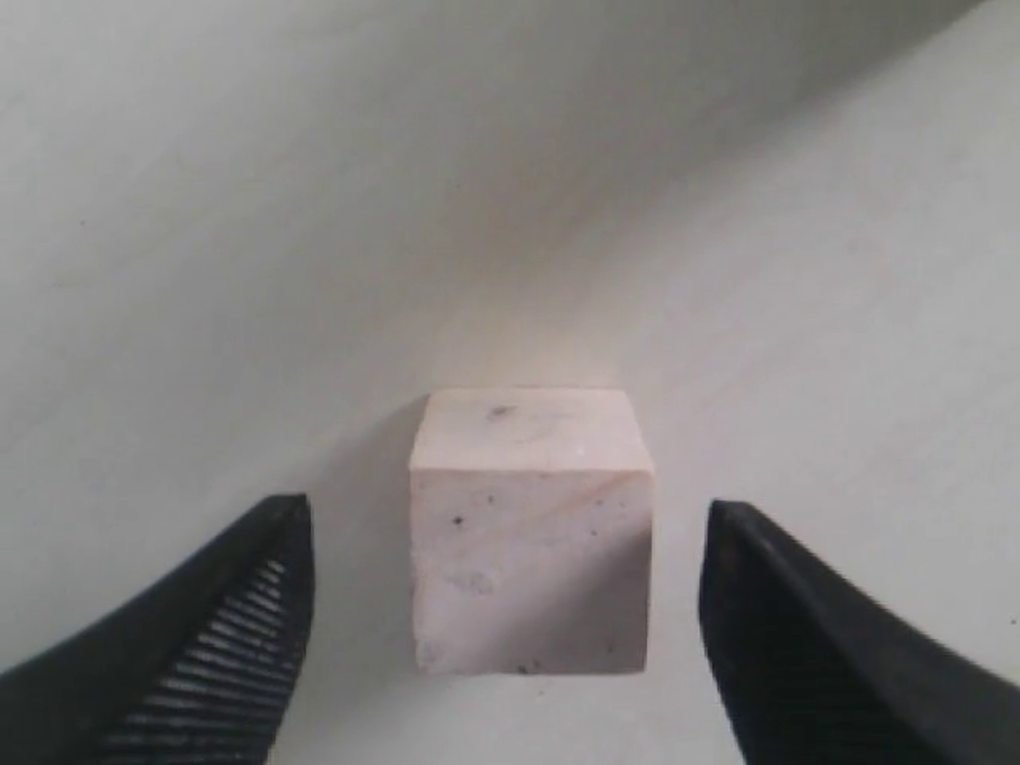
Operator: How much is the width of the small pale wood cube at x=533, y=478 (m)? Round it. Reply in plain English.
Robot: The real-world width of the small pale wood cube at x=533, y=478 is close to 0.04 metres.
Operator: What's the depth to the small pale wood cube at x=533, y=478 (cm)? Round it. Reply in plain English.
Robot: The range from the camera to the small pale wood cube at x=533, y=478 is 13 centimetres.
